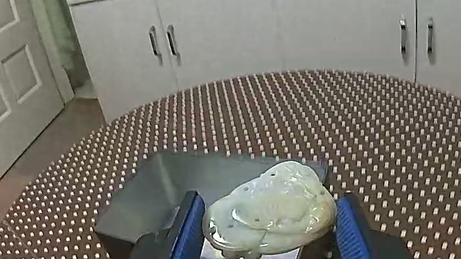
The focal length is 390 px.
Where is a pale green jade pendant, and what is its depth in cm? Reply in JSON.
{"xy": [270, 213], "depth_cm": 11.7}
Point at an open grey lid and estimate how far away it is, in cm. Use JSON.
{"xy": [170, 193], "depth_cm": 25.5}
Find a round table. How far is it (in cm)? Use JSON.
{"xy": [427, 136], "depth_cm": 37.4}
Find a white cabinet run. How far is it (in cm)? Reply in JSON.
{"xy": [302, 17], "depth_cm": 100.8}
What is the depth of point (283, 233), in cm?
11.4
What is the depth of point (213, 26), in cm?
109.8
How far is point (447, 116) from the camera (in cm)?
39.6
